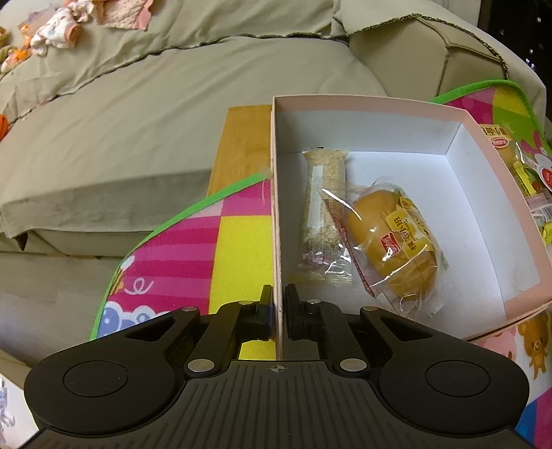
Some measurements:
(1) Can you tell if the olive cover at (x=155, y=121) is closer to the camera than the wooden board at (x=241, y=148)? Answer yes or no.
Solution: no
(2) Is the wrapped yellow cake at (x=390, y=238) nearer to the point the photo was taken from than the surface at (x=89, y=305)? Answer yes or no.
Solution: yes
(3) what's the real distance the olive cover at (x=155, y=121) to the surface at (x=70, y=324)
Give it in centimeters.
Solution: 71.7 cm
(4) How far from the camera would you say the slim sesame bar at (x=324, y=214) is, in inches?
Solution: Roughly 7.8 in from the viewpoint.
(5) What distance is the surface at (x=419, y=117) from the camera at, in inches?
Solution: Somewhere near 8.2 in.
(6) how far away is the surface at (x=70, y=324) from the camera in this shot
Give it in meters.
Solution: Estimated at 0.600 m.
